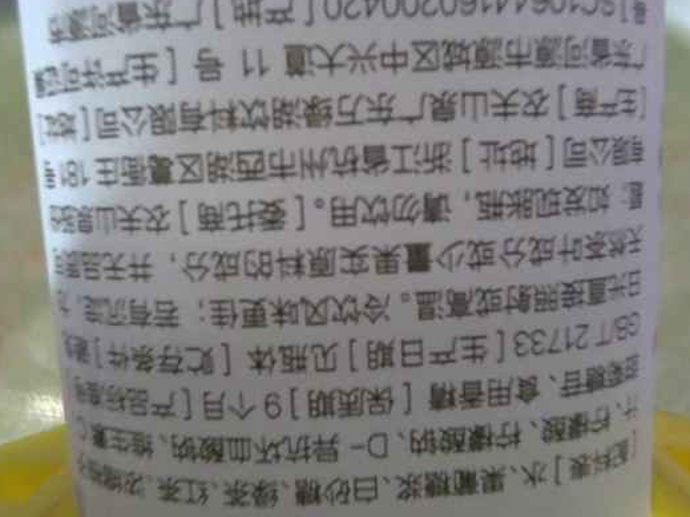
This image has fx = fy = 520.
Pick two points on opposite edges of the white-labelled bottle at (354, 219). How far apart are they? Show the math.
True size: about 7.4 cm
Edges: (41, 219), (658, 219)
Apparent size = 658 - 41 = 617 px
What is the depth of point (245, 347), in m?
0.055
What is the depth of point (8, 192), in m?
0.257
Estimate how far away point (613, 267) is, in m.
0.058
